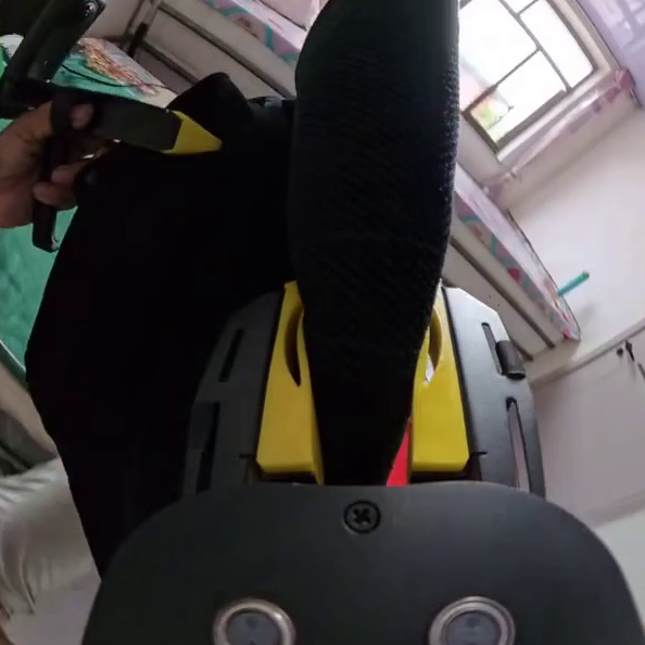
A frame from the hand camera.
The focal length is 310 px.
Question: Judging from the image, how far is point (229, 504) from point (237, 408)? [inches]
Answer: 1.1in.

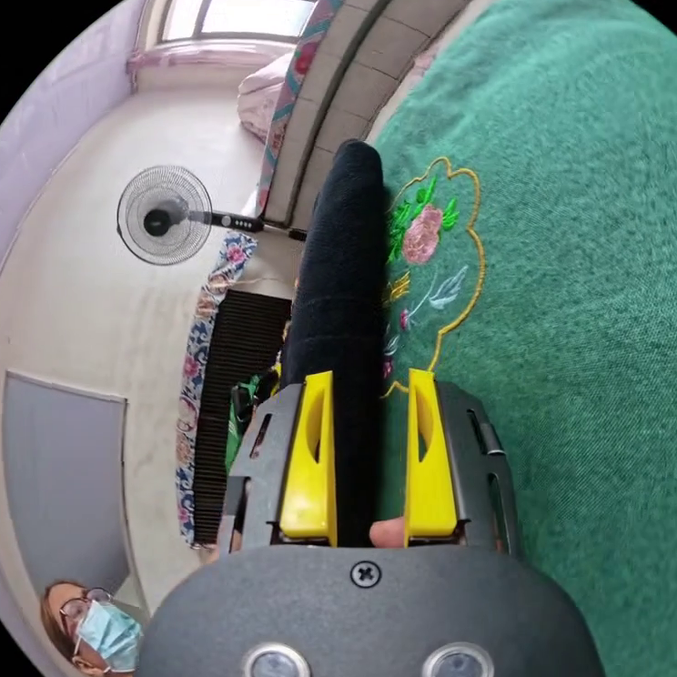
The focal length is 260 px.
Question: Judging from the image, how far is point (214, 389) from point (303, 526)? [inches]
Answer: 59.7in.

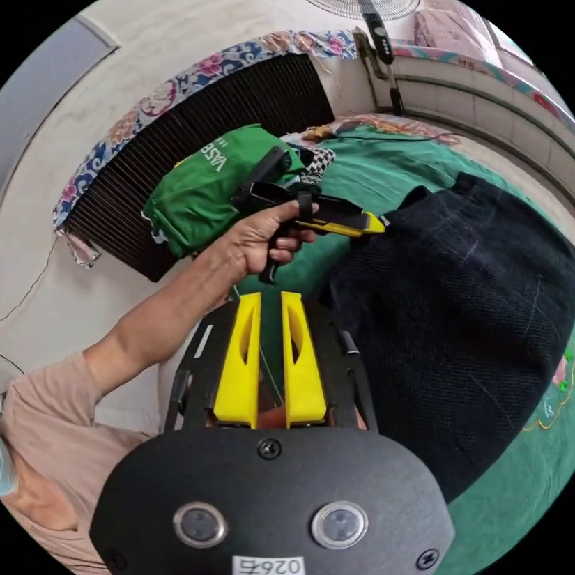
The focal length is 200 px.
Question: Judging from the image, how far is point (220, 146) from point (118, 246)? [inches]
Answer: 33.6in.

